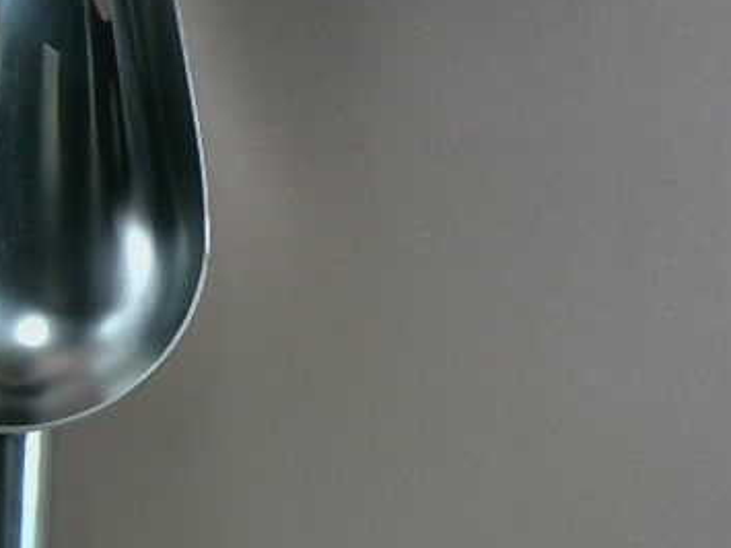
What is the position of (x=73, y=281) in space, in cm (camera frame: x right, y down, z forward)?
(-8.3, 0.2, 27.9)

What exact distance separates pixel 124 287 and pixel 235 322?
0.115ft

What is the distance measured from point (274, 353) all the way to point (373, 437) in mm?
41

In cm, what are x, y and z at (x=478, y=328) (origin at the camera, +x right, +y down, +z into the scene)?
(3.5, 1.7, 29.6)

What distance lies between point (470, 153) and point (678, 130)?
0.215ft

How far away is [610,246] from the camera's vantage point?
0.294 metres

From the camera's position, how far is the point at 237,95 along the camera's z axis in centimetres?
29.1

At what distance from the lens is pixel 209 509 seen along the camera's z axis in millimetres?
299

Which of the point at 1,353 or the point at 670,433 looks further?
the point at 670,433

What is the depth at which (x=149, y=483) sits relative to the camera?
29.9 cm

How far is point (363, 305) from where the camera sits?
29.5cm

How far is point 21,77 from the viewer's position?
27.9 cm

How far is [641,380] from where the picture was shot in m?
0.297

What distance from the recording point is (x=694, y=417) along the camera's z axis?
0.976ft

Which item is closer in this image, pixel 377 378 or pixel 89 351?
pixel 89 351

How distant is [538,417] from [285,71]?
0.132 metres

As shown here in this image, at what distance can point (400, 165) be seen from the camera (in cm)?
29.2

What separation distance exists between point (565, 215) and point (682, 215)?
3.7cm

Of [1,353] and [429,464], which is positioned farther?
[429,464]

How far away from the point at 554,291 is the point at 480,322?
0.025m

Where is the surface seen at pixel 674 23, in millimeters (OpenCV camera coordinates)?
(95, -77, 289)
